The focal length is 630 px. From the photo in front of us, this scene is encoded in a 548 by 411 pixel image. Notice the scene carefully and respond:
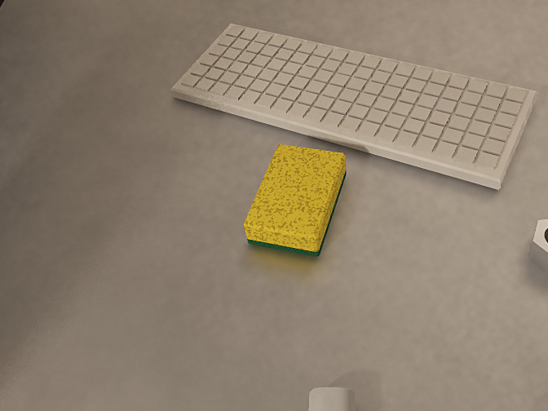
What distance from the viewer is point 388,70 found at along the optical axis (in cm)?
66.1

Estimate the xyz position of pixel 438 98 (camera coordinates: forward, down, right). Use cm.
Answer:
(62.9, -10.7, 16.4)

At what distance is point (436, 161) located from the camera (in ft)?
1.889

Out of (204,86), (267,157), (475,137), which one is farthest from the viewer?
(204,86)

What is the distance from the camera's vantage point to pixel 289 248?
0.543m

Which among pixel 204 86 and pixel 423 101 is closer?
pixel 423 101

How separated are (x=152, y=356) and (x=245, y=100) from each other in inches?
11.25

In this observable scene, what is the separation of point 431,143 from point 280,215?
16.3cm

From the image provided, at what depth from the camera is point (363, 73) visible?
26.10 inches

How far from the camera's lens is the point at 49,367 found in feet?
1.647

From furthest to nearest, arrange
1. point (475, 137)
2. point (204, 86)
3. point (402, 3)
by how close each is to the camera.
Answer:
point (402, 3), point (204, 86), point (475, 137)

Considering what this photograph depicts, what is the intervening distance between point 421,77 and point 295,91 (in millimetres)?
130

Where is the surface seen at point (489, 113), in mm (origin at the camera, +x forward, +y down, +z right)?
(603, -88, 206)

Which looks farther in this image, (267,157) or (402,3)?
(402,3)

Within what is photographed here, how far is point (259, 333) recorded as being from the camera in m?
0.499

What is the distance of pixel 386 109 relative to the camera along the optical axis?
623 millimetres

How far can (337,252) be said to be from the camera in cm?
54.1

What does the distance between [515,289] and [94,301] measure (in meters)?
0.346

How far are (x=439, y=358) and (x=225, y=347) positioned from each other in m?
0.163

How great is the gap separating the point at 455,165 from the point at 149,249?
0.285 meters

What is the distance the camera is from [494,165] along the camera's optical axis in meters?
0.560

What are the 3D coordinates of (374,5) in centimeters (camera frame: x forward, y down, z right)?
(77.0, -24.4, 12.3)
